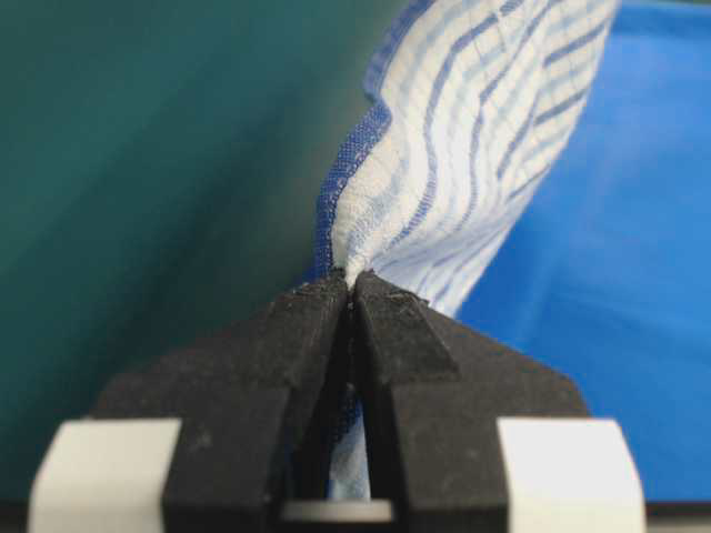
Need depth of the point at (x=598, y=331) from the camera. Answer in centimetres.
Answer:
roughly 38.2 cm
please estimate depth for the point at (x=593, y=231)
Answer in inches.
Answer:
roughly 16.2 in
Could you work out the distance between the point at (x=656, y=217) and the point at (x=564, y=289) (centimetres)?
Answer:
roughly 7.0 cm
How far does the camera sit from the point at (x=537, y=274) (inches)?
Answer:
roughly 16.1 in
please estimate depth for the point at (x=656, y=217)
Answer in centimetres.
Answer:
roughly 40.5 cm
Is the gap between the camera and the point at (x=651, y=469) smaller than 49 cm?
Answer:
yes
